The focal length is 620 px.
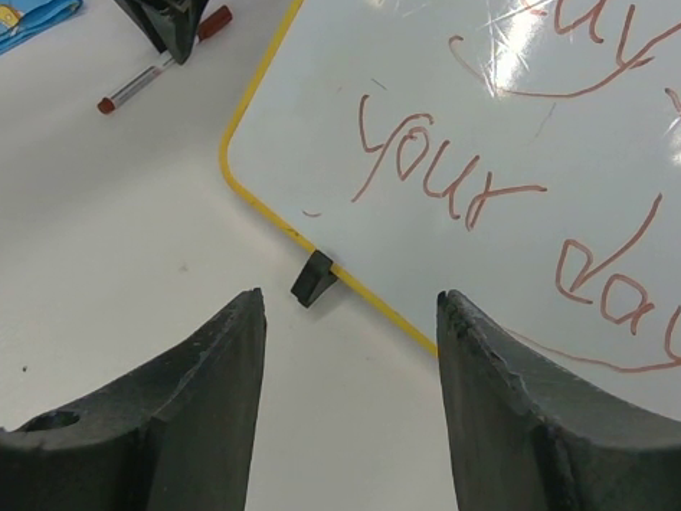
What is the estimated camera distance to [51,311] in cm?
36.6

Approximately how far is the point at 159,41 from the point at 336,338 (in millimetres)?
254

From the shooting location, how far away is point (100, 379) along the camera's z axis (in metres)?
0.351

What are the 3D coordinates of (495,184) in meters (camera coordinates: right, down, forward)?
(0.081, -0.037, 0.321)

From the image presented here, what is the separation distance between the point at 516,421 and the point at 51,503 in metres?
0.050

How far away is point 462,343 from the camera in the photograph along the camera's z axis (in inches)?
4.31

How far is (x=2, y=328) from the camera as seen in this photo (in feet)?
1.173

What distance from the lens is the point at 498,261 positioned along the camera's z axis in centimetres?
32.8

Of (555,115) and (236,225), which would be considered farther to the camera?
(236,225)

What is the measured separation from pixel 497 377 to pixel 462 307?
0.129 feet

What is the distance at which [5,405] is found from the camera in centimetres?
33.8

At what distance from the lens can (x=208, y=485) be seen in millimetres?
91

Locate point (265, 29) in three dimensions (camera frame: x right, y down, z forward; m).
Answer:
(-0.061, -0.186, 0.505)

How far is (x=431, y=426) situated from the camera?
1.192 feet

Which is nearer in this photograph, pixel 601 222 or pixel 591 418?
pixel 591 418

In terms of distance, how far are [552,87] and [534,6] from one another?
1.58 inches

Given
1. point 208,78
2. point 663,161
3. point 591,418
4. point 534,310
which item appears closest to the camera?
point 591,418

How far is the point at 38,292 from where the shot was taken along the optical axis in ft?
1.214

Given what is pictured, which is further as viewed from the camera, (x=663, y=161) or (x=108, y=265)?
(x=108, y=265)

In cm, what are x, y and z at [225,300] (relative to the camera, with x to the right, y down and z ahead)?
(-7.0, 2.7, 38.4)

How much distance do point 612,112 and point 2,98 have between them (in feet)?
1.298

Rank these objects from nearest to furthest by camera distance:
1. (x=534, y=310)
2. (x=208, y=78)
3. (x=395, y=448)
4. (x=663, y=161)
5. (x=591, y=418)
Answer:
(x=591, y=418), (x=663, y=161), (x=534, y=310), (x=395, y=448), (x=208, y=78)

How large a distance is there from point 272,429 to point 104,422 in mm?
287
